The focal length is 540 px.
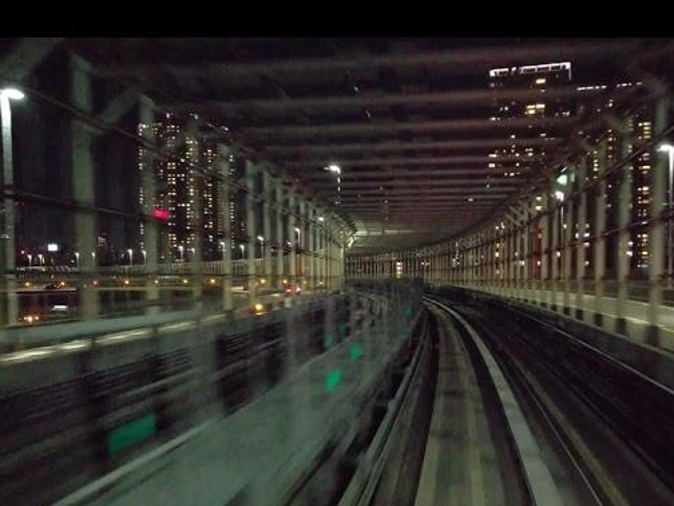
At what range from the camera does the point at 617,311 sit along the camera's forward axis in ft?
26.6

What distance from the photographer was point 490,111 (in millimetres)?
9665

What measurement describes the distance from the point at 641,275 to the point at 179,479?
7.16 meters

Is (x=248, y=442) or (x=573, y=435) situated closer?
(x=248, y=442)

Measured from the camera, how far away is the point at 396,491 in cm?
496

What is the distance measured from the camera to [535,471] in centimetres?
534

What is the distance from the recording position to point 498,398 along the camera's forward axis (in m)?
8.63

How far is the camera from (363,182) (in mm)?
16147

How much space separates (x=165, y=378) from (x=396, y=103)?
5.53m

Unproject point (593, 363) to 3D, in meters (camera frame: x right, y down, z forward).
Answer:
(3.82, 1.64, 7.83)

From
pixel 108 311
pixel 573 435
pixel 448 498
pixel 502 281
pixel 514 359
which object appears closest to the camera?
pixel 448 498

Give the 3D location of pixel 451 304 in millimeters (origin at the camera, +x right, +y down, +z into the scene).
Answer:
(6925, 3121, 32258)

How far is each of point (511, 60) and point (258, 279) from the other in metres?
8.35

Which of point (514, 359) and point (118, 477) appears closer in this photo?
point (118, 477)

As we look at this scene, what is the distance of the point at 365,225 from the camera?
2957cm

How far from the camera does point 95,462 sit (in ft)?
14.9

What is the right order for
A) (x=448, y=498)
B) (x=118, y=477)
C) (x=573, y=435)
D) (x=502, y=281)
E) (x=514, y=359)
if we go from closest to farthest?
(x=118, y=477), (x=448, y=498), (x=573, y=435), (x=514, y=359), (x=502, y=281)

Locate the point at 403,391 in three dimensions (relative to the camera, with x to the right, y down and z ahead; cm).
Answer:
(101, 211, 808)

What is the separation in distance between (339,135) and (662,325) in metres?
6.97

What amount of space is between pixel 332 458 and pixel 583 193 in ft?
30.5

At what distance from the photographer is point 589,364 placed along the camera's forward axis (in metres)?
8.02

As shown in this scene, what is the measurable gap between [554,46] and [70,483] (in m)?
6.64

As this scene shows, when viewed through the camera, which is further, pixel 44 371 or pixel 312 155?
pixel 312 155
